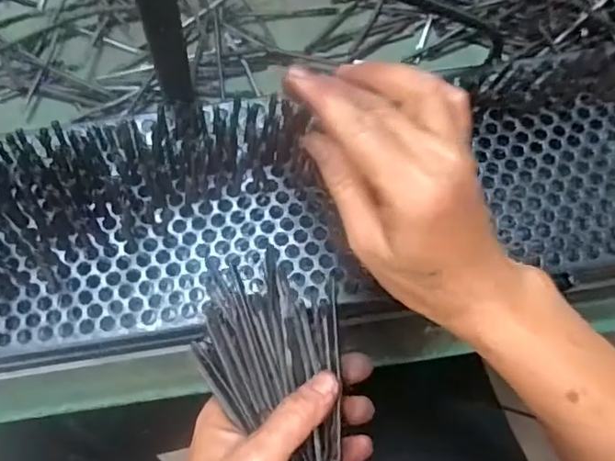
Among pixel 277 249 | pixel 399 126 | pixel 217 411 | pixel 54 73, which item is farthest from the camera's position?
pixel 54 73

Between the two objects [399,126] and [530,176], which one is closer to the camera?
[399,126]

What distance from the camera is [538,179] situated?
14.04 inches

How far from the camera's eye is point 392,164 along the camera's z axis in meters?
0.25

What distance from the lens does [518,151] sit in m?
0.36

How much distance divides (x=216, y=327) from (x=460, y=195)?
140 mm

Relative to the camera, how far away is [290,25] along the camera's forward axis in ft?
1.59

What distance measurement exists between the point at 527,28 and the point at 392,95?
0.28 metres

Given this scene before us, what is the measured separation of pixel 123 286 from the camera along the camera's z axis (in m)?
0.31

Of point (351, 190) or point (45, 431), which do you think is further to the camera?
point (45, 431)

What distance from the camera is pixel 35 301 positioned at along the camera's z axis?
0.990 feet

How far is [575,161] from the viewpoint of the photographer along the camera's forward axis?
362 mm

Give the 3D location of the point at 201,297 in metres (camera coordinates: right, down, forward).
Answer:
(-0.062, 0.039, 0.310)

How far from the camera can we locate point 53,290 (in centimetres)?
30.5

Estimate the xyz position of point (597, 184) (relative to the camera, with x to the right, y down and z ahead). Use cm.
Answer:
(17.0, -2.6, 35.8)

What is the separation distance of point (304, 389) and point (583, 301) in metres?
0.24

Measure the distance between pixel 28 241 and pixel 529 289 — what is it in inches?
10.70

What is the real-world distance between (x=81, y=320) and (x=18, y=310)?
0.04m

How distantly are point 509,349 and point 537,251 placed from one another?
87 mm

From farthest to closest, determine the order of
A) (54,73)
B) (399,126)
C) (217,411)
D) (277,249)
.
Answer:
1. (54,73)
2. (277,249)
3. (217,411)
4. (399,126)

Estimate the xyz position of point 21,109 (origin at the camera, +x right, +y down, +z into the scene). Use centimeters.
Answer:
(-23.3, -9.7, 42.8)

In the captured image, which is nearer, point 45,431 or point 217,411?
point 217,411

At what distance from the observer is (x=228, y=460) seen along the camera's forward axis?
0.26m
